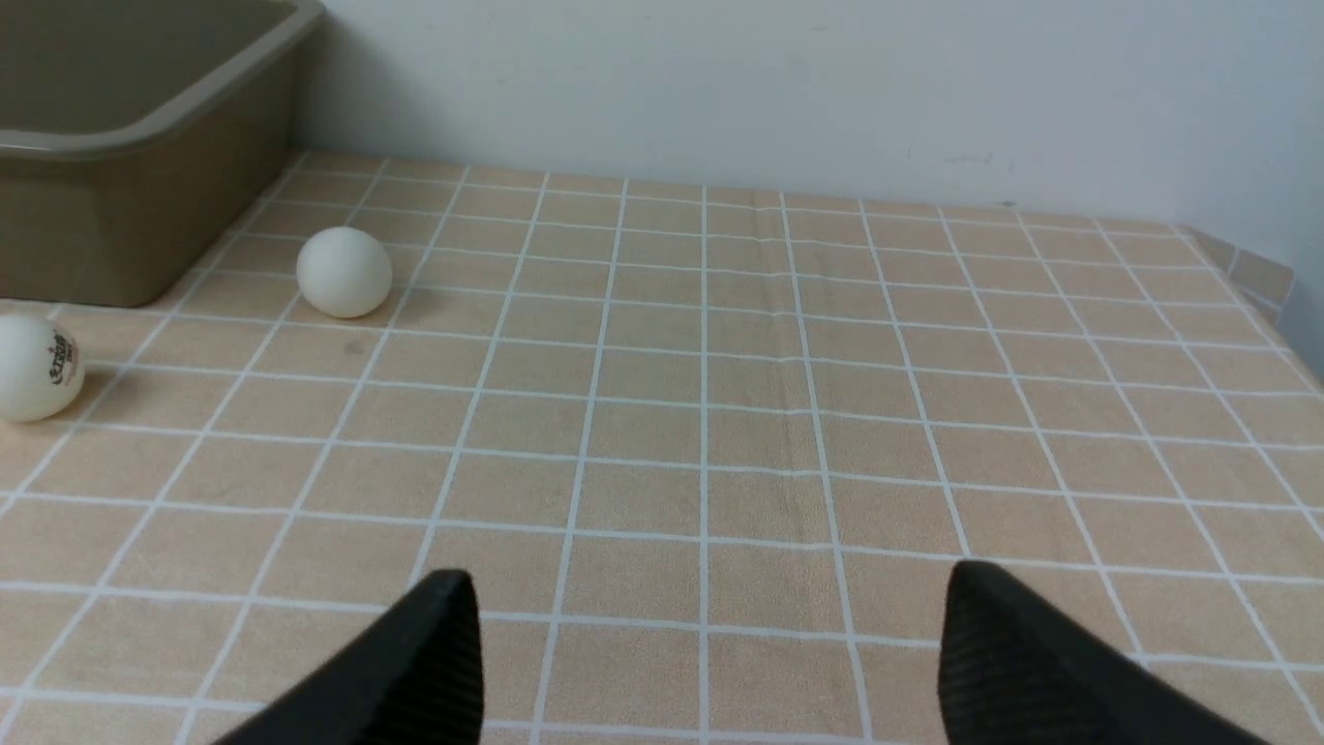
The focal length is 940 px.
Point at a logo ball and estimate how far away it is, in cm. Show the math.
Location: (35, 367)
Edge pixels: (42, 318), (42, 419)
Size in the image = 419 - 318 = 101 px
True size ≈ 3.7 cm
Depth = focal length * true size / size in the image = 940 * 3.7 / 101 = 34.4 cm
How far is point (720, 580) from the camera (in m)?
0.321
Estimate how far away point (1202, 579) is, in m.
0.339
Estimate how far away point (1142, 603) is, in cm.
32.8
